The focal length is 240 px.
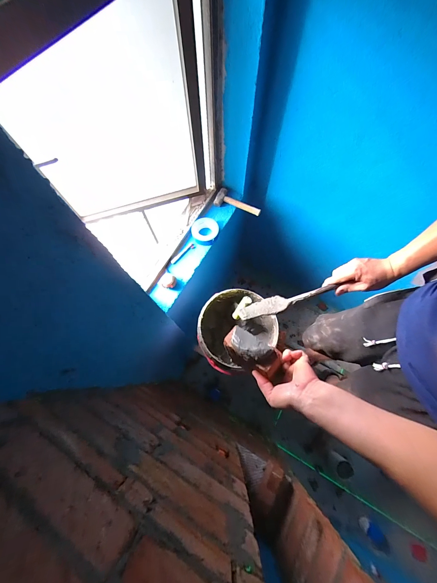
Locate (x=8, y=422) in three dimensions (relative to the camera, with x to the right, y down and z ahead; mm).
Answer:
(-292, 177, 345)

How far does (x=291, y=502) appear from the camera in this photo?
1.02m

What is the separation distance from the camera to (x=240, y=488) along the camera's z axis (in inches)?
25.80

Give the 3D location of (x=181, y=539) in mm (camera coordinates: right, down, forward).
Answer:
(-51, 334, 360)

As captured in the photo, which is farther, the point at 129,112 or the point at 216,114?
the point at 216,114

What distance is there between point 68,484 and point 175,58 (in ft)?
3.71

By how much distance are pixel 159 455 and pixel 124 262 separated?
5.991ft

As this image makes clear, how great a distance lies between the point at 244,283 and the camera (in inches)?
84.89

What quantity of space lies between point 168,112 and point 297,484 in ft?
5.39

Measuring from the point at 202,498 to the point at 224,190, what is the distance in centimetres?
120.1

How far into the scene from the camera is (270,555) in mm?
925

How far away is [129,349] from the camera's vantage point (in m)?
0.81

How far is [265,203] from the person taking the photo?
1.33 m

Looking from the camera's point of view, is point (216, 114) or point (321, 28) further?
point (216, 114)

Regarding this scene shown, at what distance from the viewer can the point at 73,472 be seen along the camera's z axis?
340 millimetres

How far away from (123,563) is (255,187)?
1.31 m

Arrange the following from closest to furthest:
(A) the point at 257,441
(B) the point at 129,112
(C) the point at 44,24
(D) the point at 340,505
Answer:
(C) the point at 44,24 < (B) the point at 129,112 < (A) the point at 257,441 < (D) the point at 340,505

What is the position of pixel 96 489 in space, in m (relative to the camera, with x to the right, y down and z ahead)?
(-0.163, 0.257, 0.339)

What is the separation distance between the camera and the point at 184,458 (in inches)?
24.83

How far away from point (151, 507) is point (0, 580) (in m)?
0.22

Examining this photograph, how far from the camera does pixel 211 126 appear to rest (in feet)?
3.45

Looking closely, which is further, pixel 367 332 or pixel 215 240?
pixel 215 240

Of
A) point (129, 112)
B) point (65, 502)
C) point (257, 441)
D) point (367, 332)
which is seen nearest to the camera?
point (65, 502)
